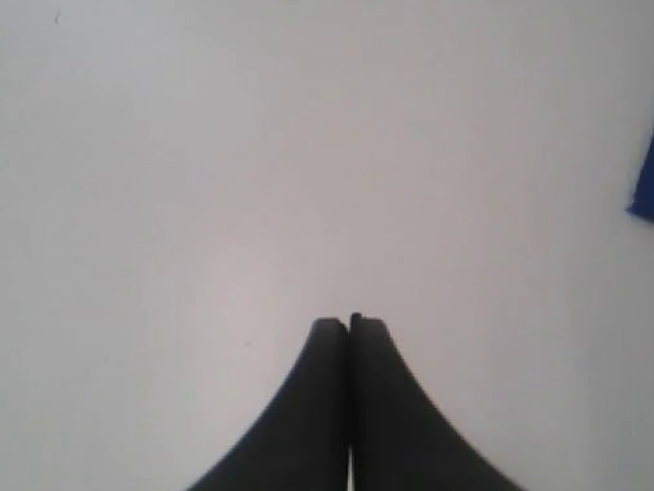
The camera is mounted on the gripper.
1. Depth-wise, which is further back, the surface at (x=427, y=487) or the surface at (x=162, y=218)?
surface at (x=162, y=218)
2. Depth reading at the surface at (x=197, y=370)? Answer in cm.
35.3
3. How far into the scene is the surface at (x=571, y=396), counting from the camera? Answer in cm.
31.7
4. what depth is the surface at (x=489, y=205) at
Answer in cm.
34.8
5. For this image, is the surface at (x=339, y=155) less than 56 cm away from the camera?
Yes.
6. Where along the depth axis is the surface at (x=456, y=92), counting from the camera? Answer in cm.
36.8
